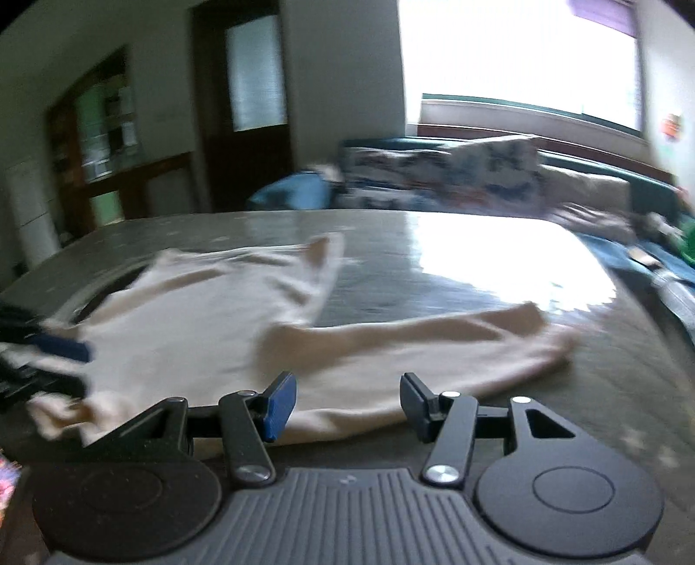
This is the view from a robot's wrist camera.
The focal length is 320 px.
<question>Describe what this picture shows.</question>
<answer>A black gripper with blue-tipped fingers is in front of a table with a pale cloth garment lying on it, in a room with a cushioned sofa, a dark door and a bright window.</answer>
<question>I need the actual distance from point (402,38) to the long sleeve located at (416,348), not the on-screen one.</question>
<answer>2.076 m</answer>
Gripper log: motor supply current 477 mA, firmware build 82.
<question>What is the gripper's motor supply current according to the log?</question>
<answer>477 mA</answer>
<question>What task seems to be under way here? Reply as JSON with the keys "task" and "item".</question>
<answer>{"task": "spreading out or folding a garment on a table", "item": "light beige long-sleeved garment"}</answer>
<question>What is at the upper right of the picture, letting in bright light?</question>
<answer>It is a window.</answer>
<question>Point (402,38) or the long sleeve located at (416,348): which one is farther away from the camera?</question>
<answer>point (402,38)</answer>
